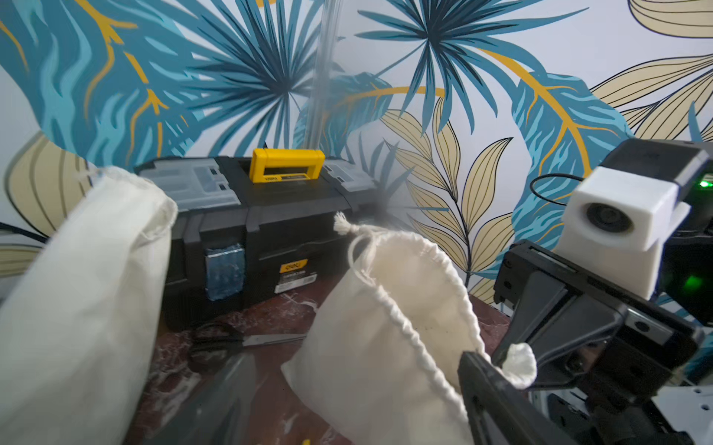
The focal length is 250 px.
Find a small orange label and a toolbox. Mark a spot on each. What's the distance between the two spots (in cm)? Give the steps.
Small orange label: at (293, 266), depth ~ 43.7 cm
Toolbox: at (256, 241), depth ~ 35.1 cm
Difference across the image ~ 5.6 cm
Depth difference = 43.7 - 35.1 = 8.6 cm
Total distance = sqrt(difference across the image**2 + depth difference**2) = sqrt(5.6**2 + 8.6**2) = 10.3 cm
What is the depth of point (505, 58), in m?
0.499
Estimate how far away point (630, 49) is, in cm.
41.8
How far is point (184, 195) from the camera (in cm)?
32.1
